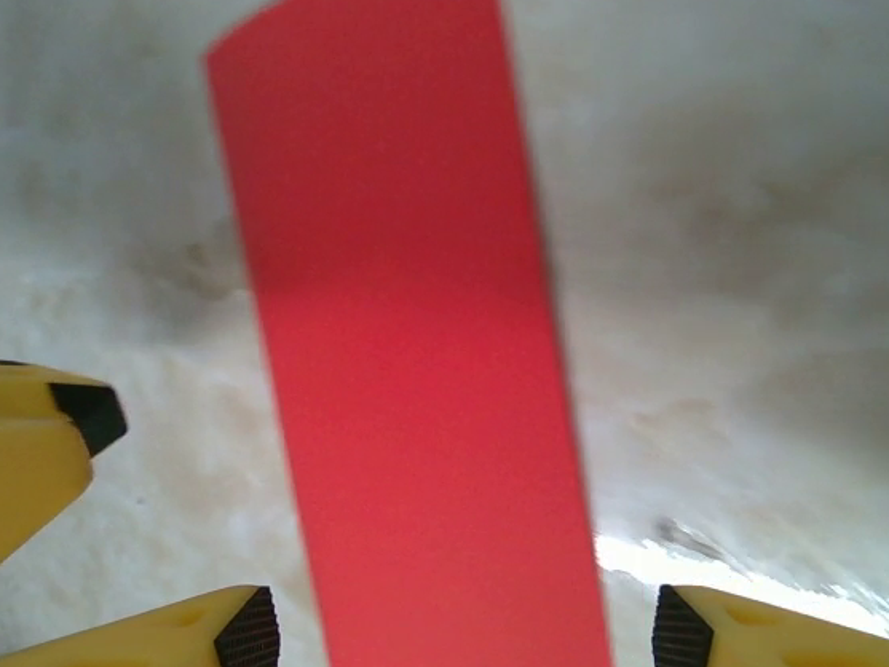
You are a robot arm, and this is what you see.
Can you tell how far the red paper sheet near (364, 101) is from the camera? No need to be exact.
Around 6 inches.
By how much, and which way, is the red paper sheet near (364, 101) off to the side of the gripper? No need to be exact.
Left by 1 inch.
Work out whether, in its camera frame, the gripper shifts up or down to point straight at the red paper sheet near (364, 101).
Up.
